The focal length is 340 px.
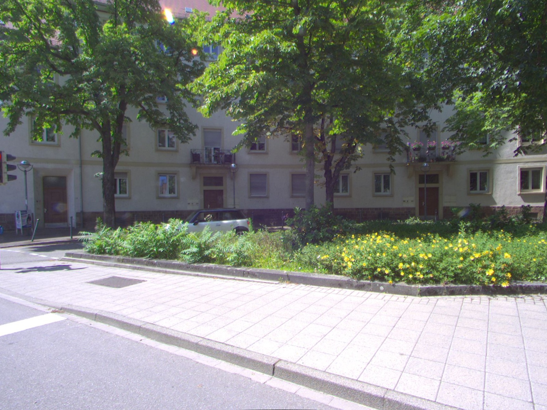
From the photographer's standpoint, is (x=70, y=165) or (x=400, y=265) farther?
(x=70, y=165)

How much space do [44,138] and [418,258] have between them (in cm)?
2207

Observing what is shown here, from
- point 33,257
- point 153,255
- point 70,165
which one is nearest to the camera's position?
point 153,255

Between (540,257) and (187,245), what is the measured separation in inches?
260

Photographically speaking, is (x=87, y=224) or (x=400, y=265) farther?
(x=87, y=224)

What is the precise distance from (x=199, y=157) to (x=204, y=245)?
1535 cm

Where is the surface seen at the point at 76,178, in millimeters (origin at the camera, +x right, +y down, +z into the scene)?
(-11954, -1523, 20672)

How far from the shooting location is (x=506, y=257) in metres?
4.87

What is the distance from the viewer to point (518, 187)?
71.7 ft

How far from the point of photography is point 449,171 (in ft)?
74.6

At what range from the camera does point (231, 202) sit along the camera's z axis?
77.9 feet

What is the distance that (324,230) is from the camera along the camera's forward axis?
730 cm

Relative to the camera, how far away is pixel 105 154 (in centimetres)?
1786

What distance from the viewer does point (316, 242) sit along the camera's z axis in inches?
296

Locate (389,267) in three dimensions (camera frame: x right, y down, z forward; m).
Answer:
(1.80, 0.94, 5.16)

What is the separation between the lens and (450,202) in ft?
75.9

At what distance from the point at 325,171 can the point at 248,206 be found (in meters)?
6.06

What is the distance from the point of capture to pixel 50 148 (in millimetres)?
20066

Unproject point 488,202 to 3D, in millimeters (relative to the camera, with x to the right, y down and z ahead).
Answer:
(14546, -154, 22459)

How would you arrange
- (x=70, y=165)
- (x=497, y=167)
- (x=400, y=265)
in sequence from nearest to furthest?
1. (x=400, y=265)
2. (x=70, y=165)
3. (x=497, y=167)

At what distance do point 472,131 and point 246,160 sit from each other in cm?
1394

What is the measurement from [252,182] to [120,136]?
926 cm

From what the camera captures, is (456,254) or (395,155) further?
(395,155)
